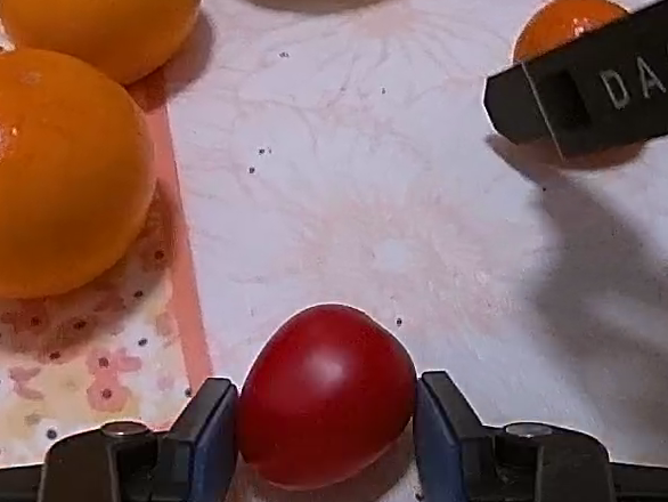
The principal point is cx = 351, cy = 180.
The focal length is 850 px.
<question>Measured from the camera, what are the coordinates of the mandarin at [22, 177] along x forward, y left, z up? Please use cm.</question>
<answer>(16.6, 6.2, 0.6)</answer>
